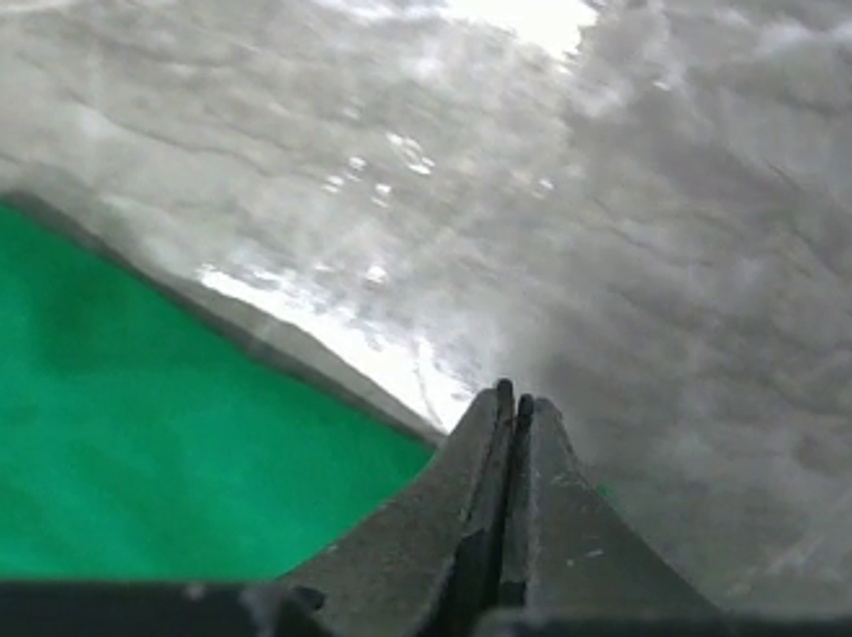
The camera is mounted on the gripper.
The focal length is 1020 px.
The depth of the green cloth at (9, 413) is 156 mm.
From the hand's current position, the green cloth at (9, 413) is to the left.
